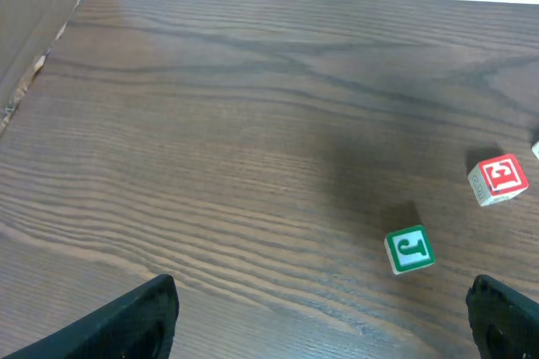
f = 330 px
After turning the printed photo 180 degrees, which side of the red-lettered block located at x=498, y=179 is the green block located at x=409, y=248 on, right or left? Right
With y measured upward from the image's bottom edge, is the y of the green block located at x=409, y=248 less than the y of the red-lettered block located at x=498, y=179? Yes
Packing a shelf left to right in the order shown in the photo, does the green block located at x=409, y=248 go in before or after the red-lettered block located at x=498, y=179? Before
